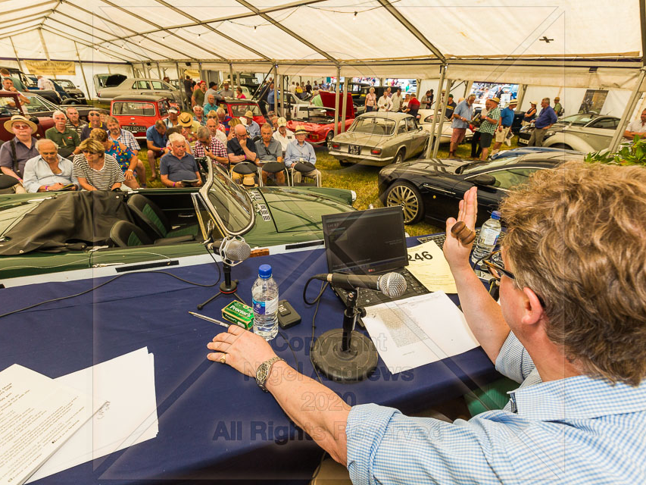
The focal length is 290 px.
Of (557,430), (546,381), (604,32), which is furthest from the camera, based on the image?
(604,32)

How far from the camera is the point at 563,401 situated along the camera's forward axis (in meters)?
0.67

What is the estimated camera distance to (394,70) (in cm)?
667

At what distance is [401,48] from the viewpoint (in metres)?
5.93

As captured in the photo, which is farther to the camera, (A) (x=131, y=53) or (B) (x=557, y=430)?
(A) (x=131, y=53)

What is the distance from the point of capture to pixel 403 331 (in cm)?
141

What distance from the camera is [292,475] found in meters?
1.13

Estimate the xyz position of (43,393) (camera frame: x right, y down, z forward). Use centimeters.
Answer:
(-100, 54, 107)

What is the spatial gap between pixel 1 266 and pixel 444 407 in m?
2.62

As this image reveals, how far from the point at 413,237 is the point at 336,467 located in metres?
1.70

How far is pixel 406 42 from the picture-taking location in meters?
5.57

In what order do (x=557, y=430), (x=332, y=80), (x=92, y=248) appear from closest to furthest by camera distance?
(x=557, y=430) < (x=92, y=248) < (x=332, y=80)

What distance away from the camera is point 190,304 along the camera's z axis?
1.54 metres

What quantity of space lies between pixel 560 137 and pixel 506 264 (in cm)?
968

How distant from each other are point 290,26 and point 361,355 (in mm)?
6890

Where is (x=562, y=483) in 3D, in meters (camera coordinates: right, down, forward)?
(0.46, 0.46, 0.55)

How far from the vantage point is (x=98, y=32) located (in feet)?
11.2

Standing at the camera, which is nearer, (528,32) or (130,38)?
(528,32)

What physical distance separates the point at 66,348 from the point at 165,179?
404 cm

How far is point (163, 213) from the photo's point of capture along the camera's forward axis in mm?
3102

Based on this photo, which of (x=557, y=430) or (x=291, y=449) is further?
(x=291, y=449)

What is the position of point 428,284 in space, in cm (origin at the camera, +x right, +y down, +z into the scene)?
(65, 26, 177)

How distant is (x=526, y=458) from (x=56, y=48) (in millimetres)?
5994
